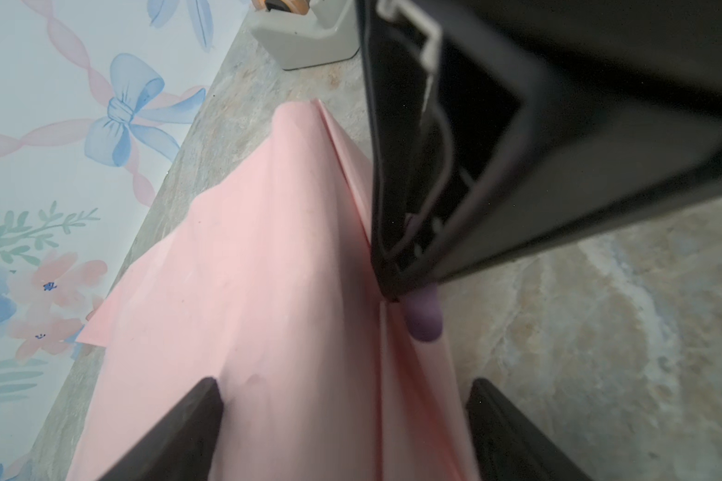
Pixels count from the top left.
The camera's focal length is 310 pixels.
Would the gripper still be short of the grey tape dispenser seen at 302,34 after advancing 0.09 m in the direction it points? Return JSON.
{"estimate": true}
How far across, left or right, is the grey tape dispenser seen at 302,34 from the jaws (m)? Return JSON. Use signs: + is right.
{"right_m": -0.037}
